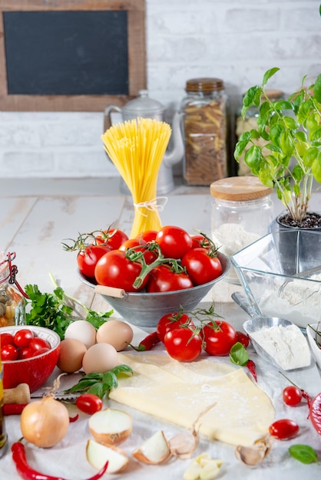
[request] From where this photo was taken, how far away is the glass jar with flour near <239, 214>?
[reply] ~2.15 m.
[request] Using depth, how far is the metal bowl of tomatoes near <155, 301> from the raw spaghetti near <140, 166>?
[reply] ~0.39 m.
[request] Hey, which is nearer the camera, the glass jar with pasta near <205, 131> or the raw spaghetti near <140, 166>?
[reply] The raw spaghetti.
